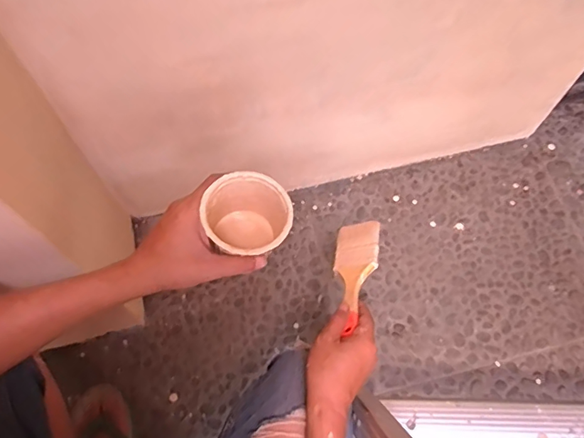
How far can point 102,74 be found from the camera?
1.825 ft

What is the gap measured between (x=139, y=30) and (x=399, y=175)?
59.7cm

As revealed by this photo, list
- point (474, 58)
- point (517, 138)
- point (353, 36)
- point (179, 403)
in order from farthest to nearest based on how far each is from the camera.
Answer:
point (517, 138) → point (179, 403) → point (474, 58) → point (353, 36)

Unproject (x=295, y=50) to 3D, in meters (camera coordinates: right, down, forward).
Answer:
(0.004, -0.219, 0.612)

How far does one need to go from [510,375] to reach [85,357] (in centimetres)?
72.8

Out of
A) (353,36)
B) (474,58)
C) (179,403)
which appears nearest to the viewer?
(353,36)

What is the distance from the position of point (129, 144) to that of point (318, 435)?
472 millimetres

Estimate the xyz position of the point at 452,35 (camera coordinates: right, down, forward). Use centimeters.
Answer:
(22.2, -25.4, 65.0)

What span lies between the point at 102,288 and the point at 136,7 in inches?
11.56

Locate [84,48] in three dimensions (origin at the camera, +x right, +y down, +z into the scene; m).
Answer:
(-0.228, -0.188, 0.518)

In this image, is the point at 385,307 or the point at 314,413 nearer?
the point at 314,413

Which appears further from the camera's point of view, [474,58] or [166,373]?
[166,373]

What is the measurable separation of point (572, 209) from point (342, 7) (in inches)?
25.61

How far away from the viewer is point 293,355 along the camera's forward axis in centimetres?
59.6

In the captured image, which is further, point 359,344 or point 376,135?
point 376,135

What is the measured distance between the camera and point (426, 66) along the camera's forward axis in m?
0.694

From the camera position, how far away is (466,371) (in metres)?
0.813

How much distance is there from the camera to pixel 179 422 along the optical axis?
77.9 cm

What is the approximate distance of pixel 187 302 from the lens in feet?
2.821

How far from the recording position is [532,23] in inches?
26.51

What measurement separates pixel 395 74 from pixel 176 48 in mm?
316

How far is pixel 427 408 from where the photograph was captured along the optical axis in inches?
22.02

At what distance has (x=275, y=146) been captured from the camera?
78.0 cm
